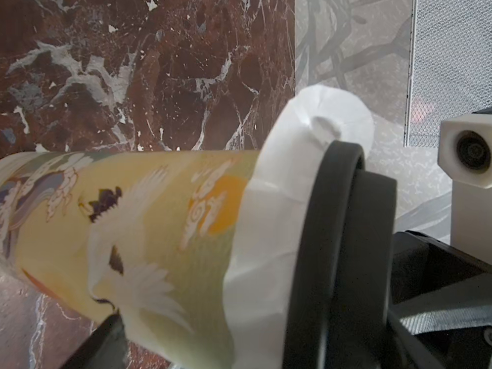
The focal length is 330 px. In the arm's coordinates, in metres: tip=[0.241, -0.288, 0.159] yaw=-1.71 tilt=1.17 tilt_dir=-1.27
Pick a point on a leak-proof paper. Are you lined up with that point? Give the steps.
Leak-proof paper: at (262, 256)
Spot straight below the gripper: (23, 265)
Error right in the image: about -0.011 m, after correcting for the viewing angle (in raw pixels, the point is right of the landing spot)
Error up in the image: about 0.026 m
Image right, in the arm's axes = (cos(yaw), sin(yaw)) = (cos(-1.71), sin(-1.71)) = (-0.139, -0.990)
Image up, in the arm's axes = (-sin(yaw), cos(yaw)) = (0.990, -0.139)
Move = error right * image right + error up * image up = -0.011 * (-0.139, -0.990) + 0.026 * (0.990, -0.139) = (0.027, 0.007) m
New position = tip + move = (0.241, -0.288) + (0.027, 0.007) = (0.268, -0.281) m
Length of the move = sqrt(0.027^2 + 0.007^2) = 0.028 m
Lined up (within 0.02 m)? 0.028 >= 0.02, so no
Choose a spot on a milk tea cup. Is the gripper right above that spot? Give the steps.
Milk tea cup: at (158, 236)
Spot straight below the gripper: (23, 265)
Error right in the image: about -0.006 m, after correcting for the viewing angle (in raw pixels, the point is right of the landing spot)
Error up in the image: about 0.024 m
Image right, in the arm's axes = (cos(yaw), sin(yaw)) = (cos(-1.71), sin(-1.71)) = (-0.139, -0.990)
Image up, in the arm's axes = (-sin(yaw), cos(yaw)) = (0.990, -0.139)
Move = error right * image right + error up * image up = -0.006 * (-0.139, -0.990) + 0.024 * (0.990, -0.139) = (0.025, 0.003) m
New position = tip + move = (0.241, -0.288) + (0.025, 0.003) = (0.266, -0.285) m
Length of the move = sqrt(0.025^2 + 0.003^2) = 0.025 m
Lined up (within 0.02 m)? 0.025 >= 0.02, so no
